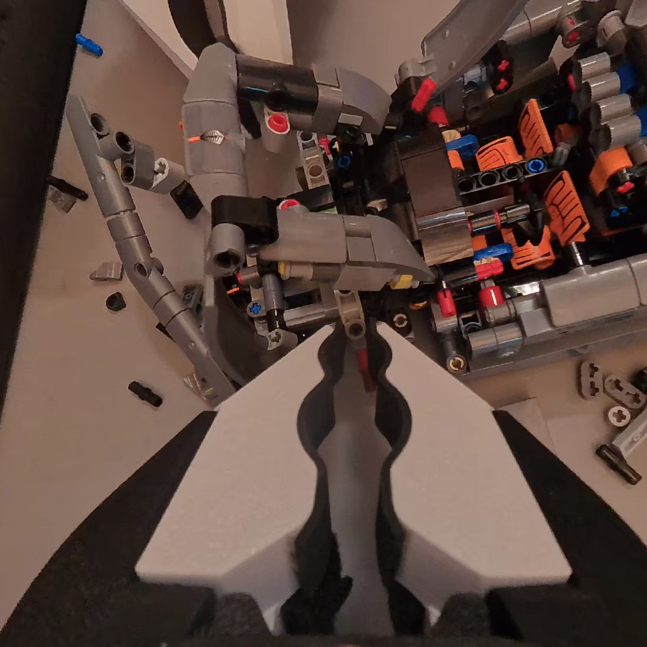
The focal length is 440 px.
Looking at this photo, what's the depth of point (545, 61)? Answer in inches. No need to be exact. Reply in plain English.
Point (545, 61) lies at roughly 6in from the camera.

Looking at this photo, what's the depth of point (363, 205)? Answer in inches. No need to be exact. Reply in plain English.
Point (363, 205) lies at roughly 6in from the camera.

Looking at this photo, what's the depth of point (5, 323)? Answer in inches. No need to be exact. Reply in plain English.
Point (5, 323) lies at roughly 9in from the camera.

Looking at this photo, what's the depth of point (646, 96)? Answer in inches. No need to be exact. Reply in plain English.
Point (646, 96) lies at roughly 5in from the camera.

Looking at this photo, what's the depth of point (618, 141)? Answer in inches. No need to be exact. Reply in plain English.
Point (618, 141) lies at roughly 5in from the camera.

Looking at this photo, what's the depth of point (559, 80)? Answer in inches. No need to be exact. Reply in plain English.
Point (559, 80) lies at roughly 6in from the camera.

